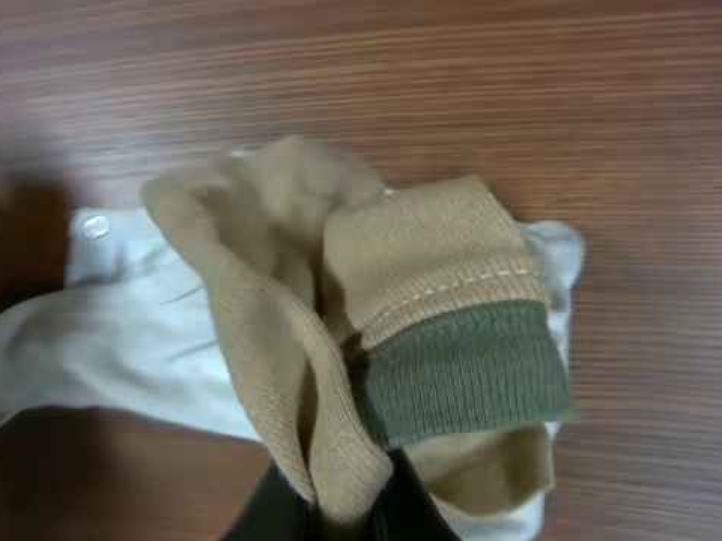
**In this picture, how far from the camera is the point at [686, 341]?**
17.8 centimeters.

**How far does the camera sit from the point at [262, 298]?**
9.4 centimeters.

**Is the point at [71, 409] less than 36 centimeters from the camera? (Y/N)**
Y.

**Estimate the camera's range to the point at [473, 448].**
16.8 centimeters.

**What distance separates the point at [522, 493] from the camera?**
16.6 centimeters.

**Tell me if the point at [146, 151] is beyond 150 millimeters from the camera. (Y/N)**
Y.

